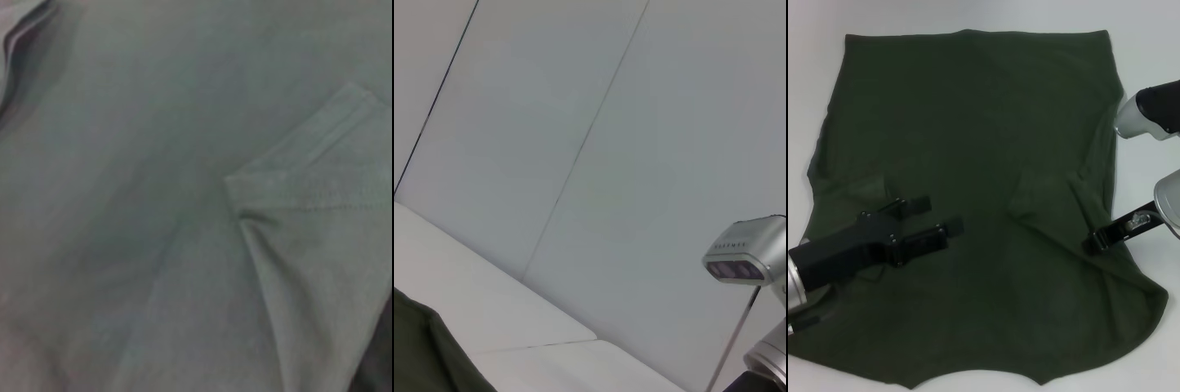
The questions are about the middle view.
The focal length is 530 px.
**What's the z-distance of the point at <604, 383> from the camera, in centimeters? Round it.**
67 cm

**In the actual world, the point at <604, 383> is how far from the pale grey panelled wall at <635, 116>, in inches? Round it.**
18 in

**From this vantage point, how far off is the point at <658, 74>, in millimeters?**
922 mm

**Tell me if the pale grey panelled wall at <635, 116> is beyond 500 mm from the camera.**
yes

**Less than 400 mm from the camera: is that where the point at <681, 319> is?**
no

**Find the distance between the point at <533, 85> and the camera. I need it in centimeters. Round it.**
102 cm

